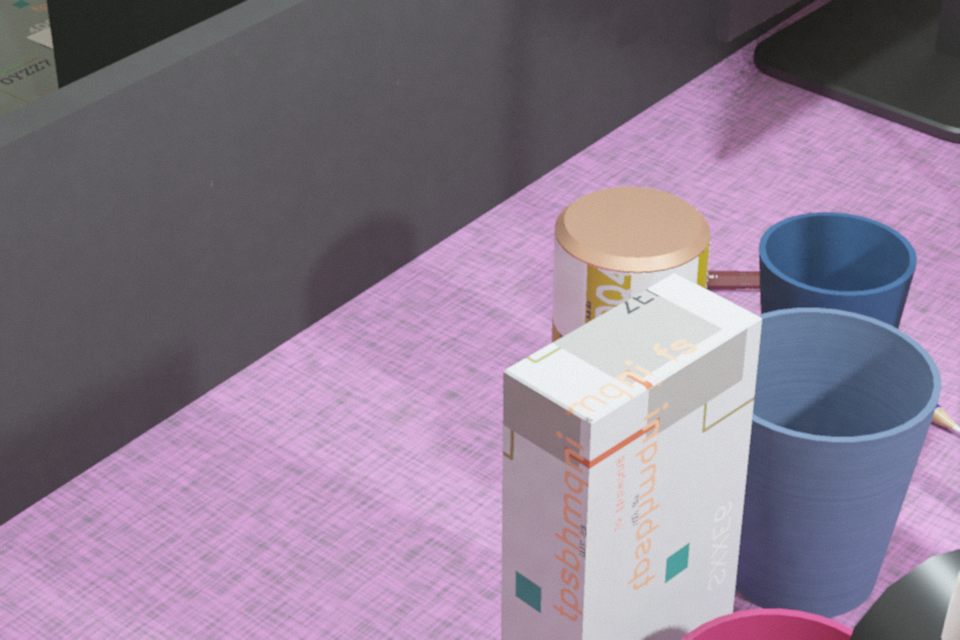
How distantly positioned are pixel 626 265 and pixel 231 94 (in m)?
0.199

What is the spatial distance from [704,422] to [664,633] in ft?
0.298

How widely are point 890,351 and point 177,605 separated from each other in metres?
0.310

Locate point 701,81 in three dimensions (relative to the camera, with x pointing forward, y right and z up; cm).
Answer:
(118.5, 13.6, 14.7)

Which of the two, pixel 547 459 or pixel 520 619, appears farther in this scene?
pixel 520 619

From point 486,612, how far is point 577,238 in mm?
159

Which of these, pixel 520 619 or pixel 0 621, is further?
pixel 0 621

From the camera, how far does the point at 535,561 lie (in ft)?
2.185

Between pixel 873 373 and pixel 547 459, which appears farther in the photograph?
pixel 873 373

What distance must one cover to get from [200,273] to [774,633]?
33.4 cm

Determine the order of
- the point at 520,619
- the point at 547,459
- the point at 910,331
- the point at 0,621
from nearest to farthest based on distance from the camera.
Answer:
the point at 547,459 < the point at 520,619 < the point at 0,621 < the point at 910,331

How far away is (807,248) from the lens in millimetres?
872

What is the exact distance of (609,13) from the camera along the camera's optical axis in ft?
3.550

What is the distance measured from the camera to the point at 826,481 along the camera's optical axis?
0.735 m

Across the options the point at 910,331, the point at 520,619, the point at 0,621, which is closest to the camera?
the point at 520,619

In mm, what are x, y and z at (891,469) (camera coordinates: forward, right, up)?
(739, 158, -57)

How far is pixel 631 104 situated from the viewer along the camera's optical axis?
1.138 m

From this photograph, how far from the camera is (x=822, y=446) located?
0.723 metres

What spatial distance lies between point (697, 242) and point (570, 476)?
0.654 ft

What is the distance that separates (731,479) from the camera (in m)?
0.693

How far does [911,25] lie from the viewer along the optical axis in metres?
1.227

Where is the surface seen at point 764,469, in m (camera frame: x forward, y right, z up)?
(0.743, 0.110, -0.058)

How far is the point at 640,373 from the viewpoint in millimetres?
633
